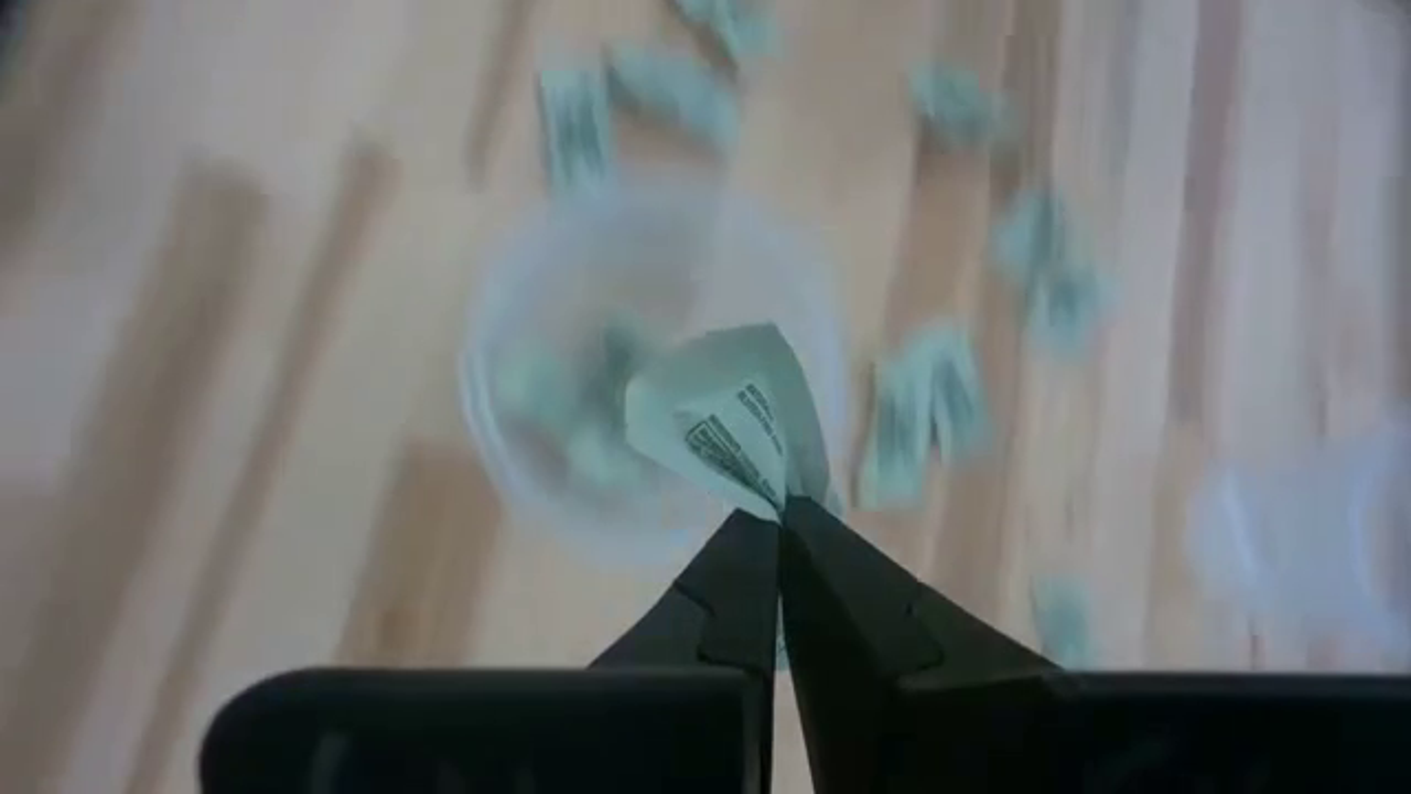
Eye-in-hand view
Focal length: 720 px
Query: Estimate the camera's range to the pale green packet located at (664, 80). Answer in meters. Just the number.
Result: 0.293
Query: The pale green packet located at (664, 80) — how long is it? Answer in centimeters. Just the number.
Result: 5.9
